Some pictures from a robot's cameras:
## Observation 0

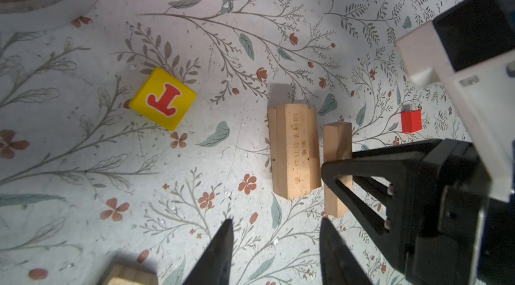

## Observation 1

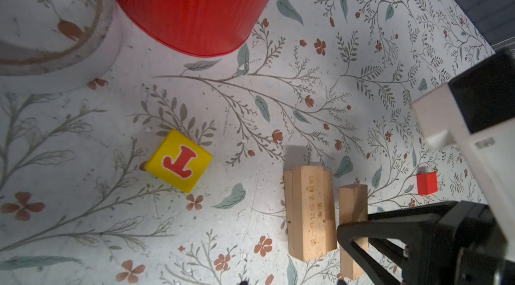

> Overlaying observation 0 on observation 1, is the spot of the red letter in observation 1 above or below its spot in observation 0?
below
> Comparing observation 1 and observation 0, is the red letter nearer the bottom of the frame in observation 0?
no
